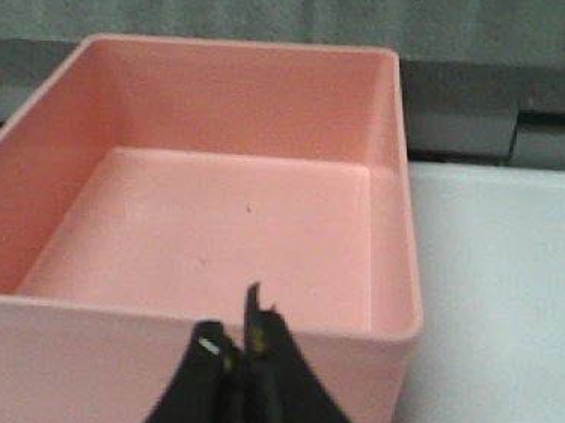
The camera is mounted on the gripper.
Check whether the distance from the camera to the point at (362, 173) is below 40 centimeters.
No.
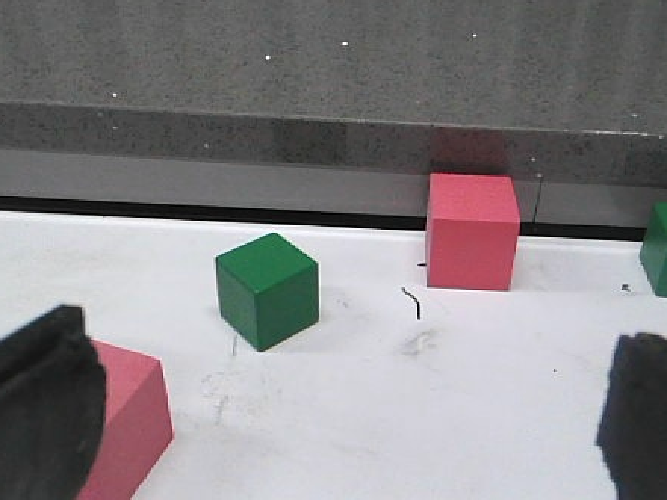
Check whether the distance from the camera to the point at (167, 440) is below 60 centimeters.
Yes.
